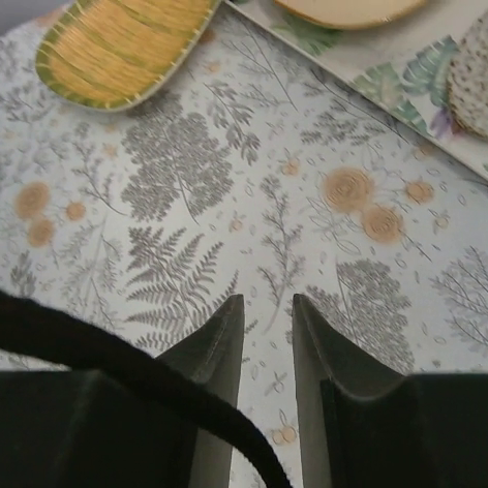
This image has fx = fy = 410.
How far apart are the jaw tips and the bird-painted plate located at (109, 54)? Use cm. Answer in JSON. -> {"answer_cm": 40}
